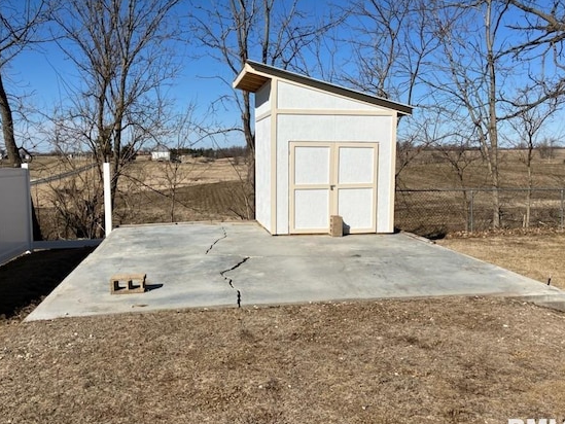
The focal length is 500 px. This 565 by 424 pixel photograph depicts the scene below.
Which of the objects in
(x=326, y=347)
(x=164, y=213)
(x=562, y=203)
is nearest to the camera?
(x=326, y=347)

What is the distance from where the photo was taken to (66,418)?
310 centimetres

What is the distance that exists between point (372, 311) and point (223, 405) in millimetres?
2287

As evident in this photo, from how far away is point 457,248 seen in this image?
35.2ft

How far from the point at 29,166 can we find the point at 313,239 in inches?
289

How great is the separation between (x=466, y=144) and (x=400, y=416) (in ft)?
42.3

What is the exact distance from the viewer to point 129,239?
927 cm

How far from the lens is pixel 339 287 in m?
5.85

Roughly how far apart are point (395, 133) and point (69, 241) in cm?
762

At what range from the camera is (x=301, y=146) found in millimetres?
9269

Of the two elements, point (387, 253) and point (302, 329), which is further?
point (387, 253)

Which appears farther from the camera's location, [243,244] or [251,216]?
[251,216]

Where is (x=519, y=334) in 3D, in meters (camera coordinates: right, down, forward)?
(2.14, 1.11, 4.55)

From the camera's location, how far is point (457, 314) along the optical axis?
504 centimetres

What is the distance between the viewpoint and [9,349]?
4.13 meters

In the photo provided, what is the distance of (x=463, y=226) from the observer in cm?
1445

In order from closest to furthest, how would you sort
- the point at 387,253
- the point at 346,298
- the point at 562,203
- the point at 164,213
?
the point at 346,298
the point at 387,253
the point at 562,203
the point at 164,213

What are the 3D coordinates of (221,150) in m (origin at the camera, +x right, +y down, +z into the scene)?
(-1.71, -1.73, 14.02)

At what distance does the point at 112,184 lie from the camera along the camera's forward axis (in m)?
13.5

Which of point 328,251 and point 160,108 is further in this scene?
point 160,108

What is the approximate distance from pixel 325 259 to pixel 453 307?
236 cm

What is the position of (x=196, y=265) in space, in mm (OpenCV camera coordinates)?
(-1201, 736, 6928)

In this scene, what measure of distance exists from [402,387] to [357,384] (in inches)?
12.4
